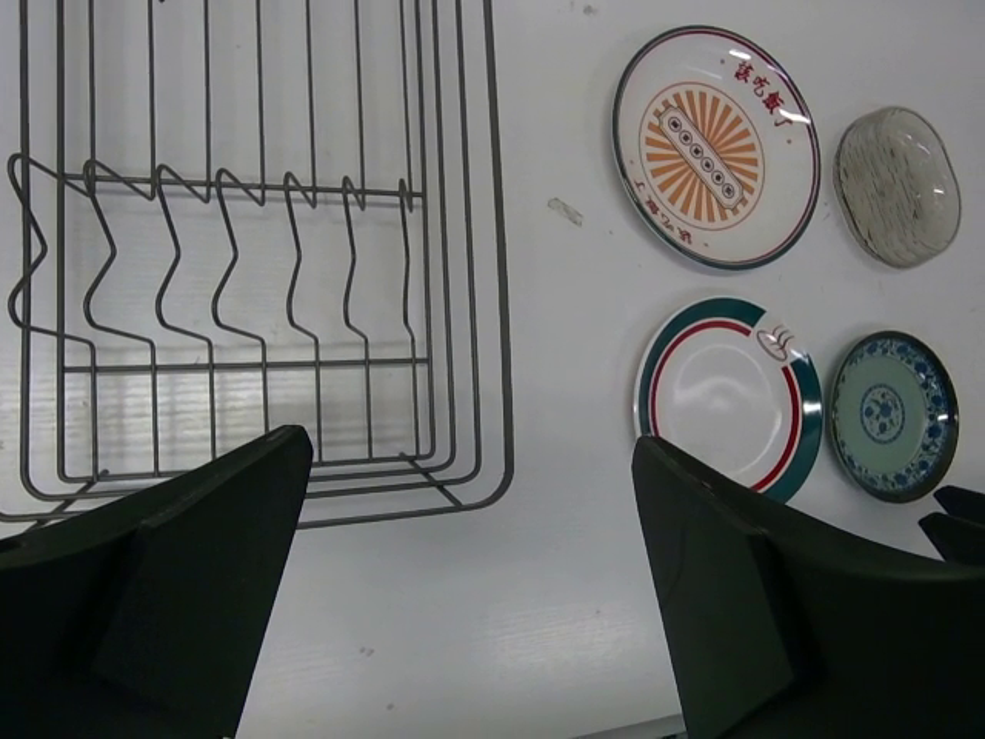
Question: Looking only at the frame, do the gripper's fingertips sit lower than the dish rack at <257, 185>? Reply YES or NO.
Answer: YES

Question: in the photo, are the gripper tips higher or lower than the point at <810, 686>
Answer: higher

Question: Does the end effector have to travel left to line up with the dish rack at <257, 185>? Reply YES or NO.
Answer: YES

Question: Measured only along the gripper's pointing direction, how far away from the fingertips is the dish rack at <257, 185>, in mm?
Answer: roughly 253 millimeters

